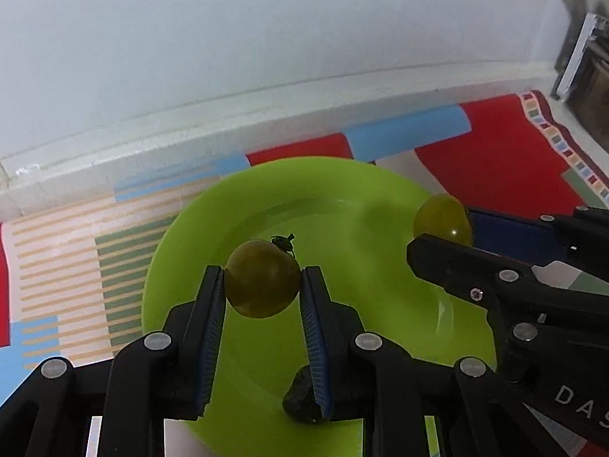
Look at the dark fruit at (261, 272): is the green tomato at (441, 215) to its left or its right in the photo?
right
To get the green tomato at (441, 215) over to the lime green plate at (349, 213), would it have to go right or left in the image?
left
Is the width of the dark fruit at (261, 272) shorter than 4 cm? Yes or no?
yes
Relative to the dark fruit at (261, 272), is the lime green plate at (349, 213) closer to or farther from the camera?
farther
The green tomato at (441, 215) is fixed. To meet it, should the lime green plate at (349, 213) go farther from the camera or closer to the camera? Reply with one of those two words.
closer
